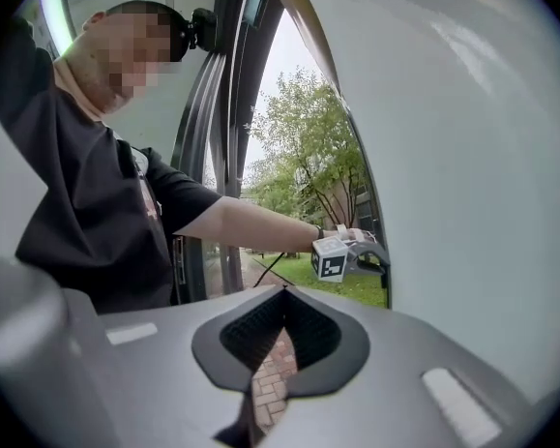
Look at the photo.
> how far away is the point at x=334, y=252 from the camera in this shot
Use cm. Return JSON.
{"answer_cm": 28.3}
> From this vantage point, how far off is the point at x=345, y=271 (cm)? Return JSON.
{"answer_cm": 31.5}
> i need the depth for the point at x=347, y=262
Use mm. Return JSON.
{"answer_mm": 314}
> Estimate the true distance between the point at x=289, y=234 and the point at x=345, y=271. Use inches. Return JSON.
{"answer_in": 6.8}
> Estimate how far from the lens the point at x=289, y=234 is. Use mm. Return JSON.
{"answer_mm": 400}
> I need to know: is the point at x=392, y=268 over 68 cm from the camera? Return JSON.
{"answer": false}
